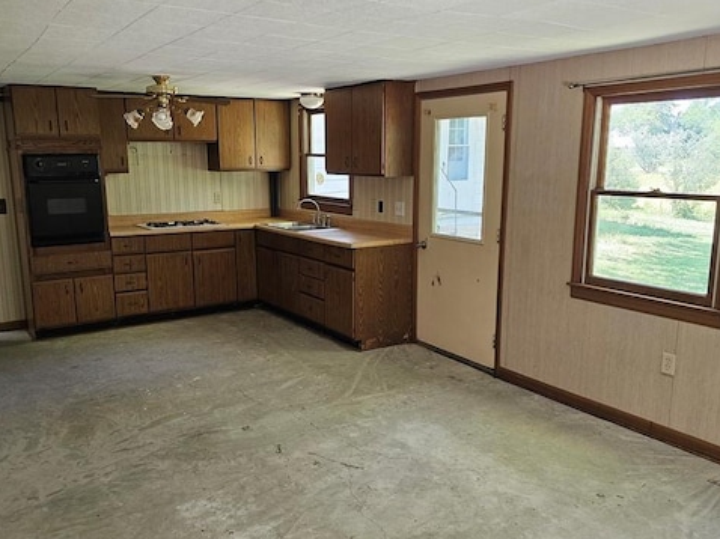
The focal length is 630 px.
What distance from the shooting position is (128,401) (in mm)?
4066

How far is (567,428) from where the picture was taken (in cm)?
374

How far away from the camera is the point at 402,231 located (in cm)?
540

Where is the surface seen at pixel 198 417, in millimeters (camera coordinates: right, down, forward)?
(-1001, 916, 3814)

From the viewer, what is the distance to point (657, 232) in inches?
141

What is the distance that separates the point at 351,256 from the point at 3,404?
2.70 meters

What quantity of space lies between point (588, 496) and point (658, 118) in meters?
2.04

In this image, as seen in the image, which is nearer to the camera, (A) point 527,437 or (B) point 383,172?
(A) point 527,437

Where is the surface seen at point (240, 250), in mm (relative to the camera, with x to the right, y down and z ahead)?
(-1243, -194, 6470)

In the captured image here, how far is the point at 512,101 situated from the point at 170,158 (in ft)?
12.3

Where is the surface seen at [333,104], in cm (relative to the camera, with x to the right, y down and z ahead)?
(-24, -144, 554)

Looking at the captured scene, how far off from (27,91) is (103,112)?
725mm

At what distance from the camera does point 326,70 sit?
444 centimetres

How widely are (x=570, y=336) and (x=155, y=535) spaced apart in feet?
8.94

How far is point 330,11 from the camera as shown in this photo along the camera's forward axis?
2.62m

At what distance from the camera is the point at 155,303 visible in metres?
6.00

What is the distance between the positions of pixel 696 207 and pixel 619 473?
142cm

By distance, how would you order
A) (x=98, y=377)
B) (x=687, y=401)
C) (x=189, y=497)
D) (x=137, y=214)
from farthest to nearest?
(x=137, y=214), (x=98, y=377), (x=687, y=401), (x=189, y=497)

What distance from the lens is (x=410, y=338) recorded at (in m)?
5.43

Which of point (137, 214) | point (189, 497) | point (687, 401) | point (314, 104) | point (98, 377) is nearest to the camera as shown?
point (189, 497)

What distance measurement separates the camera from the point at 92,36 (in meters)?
3.08

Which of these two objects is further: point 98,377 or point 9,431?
point 98,377
